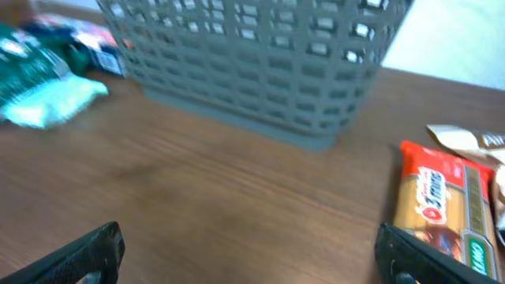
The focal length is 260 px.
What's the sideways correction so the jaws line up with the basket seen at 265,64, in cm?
About 1.5 centimeters to the right, I think.

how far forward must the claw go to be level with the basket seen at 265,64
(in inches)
Approximately 8.4 inches.

